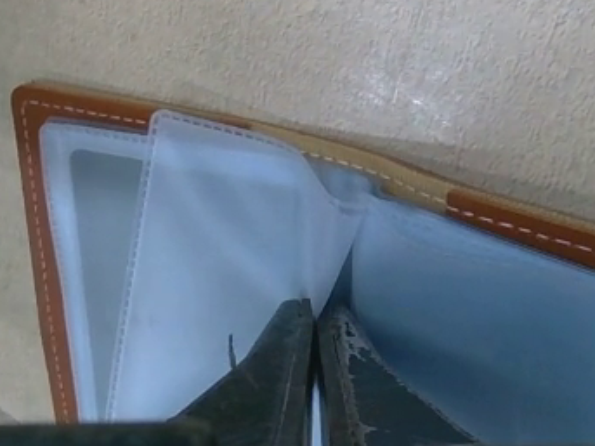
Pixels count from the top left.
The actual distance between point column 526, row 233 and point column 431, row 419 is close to 1.9 inches.
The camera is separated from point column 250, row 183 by 5.5 inches.
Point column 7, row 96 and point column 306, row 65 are 3.1 inches apart.
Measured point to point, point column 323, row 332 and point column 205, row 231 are 1.5 inches apart.
